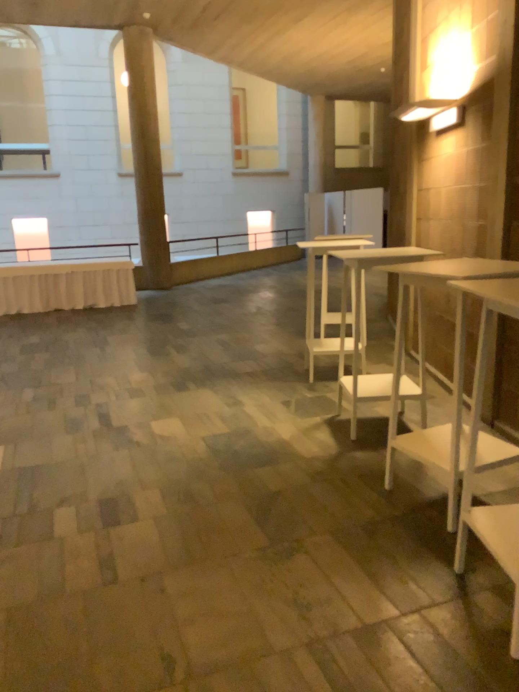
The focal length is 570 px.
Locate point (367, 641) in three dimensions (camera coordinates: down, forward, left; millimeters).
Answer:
(1042, 1952, -377)

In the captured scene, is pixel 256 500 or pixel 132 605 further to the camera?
pixel 256 500

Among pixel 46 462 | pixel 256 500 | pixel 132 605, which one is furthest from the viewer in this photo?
pixel 46 462

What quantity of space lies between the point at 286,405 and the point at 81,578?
2.23m

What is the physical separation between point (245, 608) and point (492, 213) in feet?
9.24

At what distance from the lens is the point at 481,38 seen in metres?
3.47

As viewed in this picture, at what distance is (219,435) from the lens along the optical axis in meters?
3.79

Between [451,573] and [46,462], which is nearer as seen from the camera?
[451,573]

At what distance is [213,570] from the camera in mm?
2361

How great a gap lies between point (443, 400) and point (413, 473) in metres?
1.08

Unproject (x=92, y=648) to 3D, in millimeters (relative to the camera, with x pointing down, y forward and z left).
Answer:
(1071, 1953, 574)

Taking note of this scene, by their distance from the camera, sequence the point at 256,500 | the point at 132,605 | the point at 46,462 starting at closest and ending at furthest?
the point at 132,605 < the point at 256,500 < the point at 46,462

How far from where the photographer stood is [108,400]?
455 cm

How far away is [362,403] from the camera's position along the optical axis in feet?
12.4

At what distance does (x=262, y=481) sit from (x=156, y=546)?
774mm

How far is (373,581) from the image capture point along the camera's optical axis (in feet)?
7.38

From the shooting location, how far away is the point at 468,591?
85.2 inches

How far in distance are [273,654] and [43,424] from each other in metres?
2.74

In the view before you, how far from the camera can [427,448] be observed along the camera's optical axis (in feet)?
9.18

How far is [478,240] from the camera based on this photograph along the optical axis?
3834mm

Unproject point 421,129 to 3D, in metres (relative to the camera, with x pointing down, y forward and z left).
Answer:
(-1.83, 4.98, -1.44)

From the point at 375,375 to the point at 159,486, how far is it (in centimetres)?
172
